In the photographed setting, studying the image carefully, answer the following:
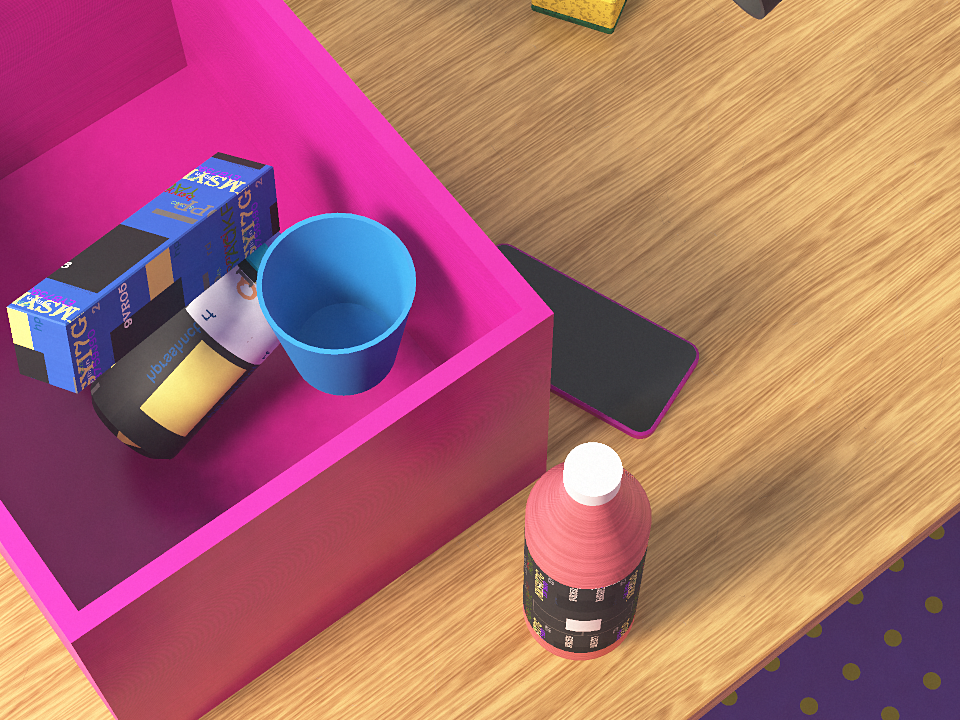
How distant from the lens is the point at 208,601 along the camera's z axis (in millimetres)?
1073

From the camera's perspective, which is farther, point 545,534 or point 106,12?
point 106,12

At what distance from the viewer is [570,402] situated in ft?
4.238

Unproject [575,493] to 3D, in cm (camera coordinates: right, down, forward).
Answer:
(4.9, 6.8, 103.9)

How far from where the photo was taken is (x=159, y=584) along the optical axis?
101.3 centimetres

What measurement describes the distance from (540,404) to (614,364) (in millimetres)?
138

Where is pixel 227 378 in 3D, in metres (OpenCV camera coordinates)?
(-0.149, 0.011, 1.205)

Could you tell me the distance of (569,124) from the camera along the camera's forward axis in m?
1.384

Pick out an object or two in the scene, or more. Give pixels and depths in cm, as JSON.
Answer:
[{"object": "bottle", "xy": [584, 553], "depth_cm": 107.5}, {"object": "box", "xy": [143, 272], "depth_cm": 108.1}]

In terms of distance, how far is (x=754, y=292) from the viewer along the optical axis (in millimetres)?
1326

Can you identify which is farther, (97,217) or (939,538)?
(939,538)

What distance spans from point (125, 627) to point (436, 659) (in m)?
0.251

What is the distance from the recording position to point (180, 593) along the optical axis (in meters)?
1.040

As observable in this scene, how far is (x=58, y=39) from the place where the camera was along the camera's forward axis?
50.82 inches

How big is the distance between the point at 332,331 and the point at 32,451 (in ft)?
0.726

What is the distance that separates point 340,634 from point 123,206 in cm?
33.4

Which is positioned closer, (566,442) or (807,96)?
(566,442)

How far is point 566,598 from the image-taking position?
1123 millimetres
